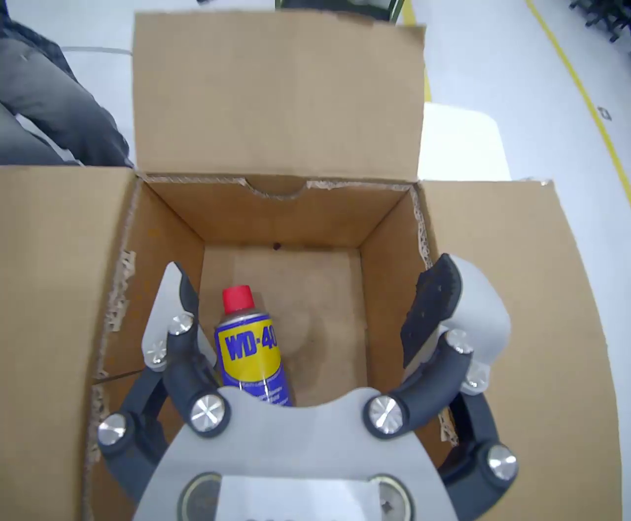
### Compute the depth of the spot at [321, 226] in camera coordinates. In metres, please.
around 0.270 metres

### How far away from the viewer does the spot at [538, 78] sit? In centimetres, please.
around 155.8 centimetres

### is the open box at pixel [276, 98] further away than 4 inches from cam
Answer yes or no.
yes

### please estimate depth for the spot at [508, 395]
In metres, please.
around 0.141 metres

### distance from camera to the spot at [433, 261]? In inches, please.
around 6.8 inches

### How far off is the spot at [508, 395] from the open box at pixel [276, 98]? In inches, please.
around 10.3 inches

